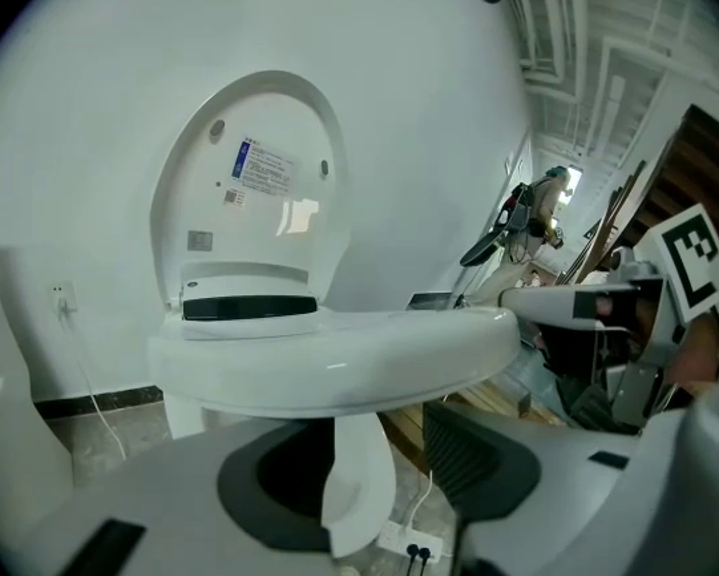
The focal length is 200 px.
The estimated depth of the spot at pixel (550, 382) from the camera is 101.5 centimetres.
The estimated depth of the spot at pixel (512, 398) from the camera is 86.6 centimetres.
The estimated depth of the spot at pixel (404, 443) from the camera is 66.6 centimetres.
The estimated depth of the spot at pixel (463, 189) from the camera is 115.9 centimetres.
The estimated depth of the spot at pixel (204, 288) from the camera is 35.5 centimetres.
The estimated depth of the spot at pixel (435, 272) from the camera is 147.9 centimetres.
